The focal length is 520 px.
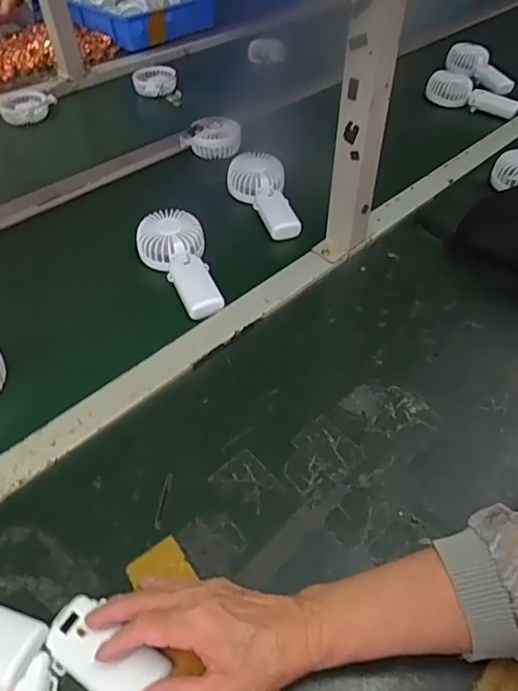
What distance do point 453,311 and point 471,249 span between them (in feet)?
0.354

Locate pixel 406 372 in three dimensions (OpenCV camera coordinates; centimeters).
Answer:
(16.1, 2.9, 56.8)

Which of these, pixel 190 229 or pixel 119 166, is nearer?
pixel 190 229

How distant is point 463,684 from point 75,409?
15.91 inches

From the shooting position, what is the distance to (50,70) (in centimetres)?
110.8

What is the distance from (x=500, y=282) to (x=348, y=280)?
0.617 ft

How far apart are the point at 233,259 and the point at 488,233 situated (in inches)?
14.09

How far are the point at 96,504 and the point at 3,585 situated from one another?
8.9cm

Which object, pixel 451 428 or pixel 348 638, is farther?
pixel 451 428

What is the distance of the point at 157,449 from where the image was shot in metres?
0.505

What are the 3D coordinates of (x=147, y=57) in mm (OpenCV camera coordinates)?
(-254, -654, 1156)

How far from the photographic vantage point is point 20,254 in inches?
30.01

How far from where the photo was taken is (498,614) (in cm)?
35.7

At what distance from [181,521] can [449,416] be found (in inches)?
11.06

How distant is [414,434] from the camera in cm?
51.4

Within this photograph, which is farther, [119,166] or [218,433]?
[119,166]

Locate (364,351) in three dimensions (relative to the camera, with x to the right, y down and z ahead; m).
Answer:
(0.121, 0.006, 0.594)

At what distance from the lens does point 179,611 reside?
358 mm

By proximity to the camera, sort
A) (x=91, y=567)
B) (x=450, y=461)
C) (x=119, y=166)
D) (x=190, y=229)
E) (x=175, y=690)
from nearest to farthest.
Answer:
(x=175, y=690), (x=91, y=567), (x=450, y=461), (x=190, y=229), (x=119, y=166)

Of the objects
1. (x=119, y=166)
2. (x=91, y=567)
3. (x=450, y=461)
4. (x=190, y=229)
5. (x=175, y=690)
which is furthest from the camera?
(x=119, y=166)

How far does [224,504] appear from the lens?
472 mm

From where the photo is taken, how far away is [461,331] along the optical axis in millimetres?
608

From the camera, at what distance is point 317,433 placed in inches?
20.44
